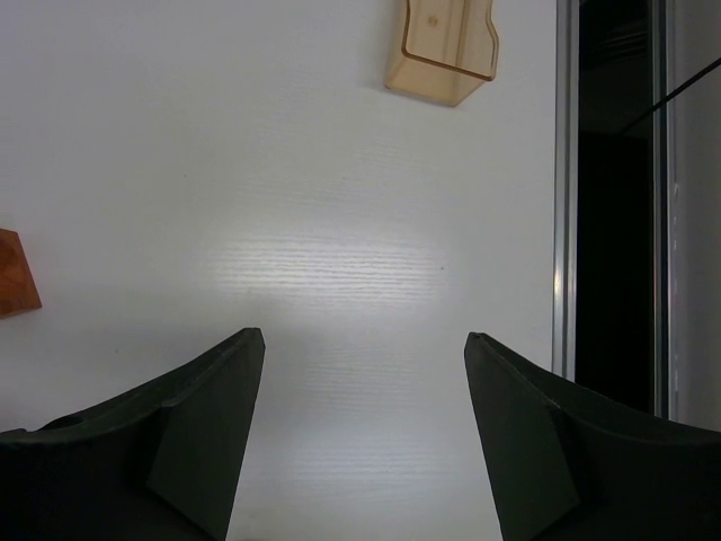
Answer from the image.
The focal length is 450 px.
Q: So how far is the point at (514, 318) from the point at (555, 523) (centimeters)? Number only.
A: 36.0
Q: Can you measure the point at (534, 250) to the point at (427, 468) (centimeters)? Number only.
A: 22.7
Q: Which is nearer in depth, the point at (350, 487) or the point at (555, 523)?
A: point at (555, 523)
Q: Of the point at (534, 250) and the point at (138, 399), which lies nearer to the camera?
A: point at (138, 399)
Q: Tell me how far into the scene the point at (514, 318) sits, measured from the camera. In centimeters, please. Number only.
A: 42.1
